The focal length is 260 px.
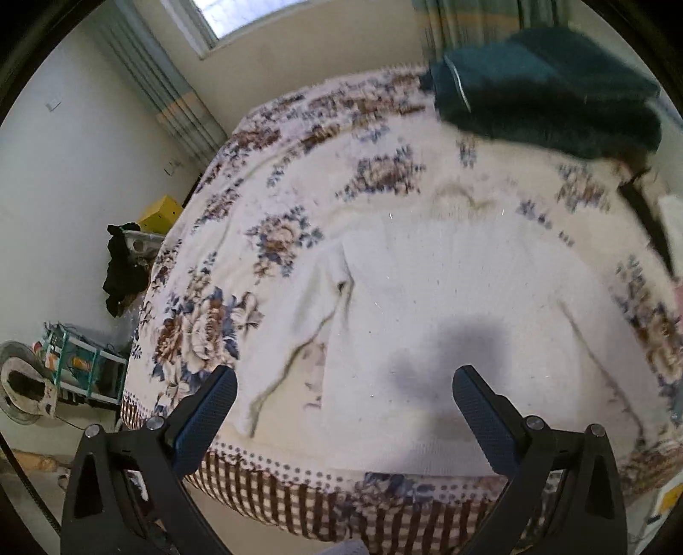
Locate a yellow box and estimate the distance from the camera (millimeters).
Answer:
(160, 211), 1297 millimeters

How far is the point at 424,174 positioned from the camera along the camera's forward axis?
0.608 m

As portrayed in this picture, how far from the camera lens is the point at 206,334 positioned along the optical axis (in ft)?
1.920

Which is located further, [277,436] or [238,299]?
[238,299]

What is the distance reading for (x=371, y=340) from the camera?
1.512 feet

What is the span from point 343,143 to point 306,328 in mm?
615

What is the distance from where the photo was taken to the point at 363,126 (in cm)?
77.8

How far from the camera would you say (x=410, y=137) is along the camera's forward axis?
69.1 centimetres

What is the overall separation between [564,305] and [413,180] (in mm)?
462

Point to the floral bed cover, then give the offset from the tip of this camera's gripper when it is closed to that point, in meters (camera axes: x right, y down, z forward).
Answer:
[265,179], offset (-0.266, -0.404, 0.662)

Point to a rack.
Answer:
[81, 363]

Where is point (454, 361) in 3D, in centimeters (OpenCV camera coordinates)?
(18.4, 11.9, 40.1)

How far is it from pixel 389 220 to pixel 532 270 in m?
0.332

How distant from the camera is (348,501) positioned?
1.137 ft

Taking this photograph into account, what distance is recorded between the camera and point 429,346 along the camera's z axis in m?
0.426

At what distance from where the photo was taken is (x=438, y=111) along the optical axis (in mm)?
708

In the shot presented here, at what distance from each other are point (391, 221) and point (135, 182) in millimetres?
1838

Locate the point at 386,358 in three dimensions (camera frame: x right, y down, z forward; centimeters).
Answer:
(7.1, 11.7, 43.7)

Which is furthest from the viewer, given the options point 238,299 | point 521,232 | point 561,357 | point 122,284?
point 122,284

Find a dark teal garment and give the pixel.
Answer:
(542,90)

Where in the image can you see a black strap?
(645, 218)

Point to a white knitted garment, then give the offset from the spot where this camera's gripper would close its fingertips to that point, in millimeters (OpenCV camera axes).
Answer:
[427,290], offset (154, -34, 342)

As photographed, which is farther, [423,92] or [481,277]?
[423,92]
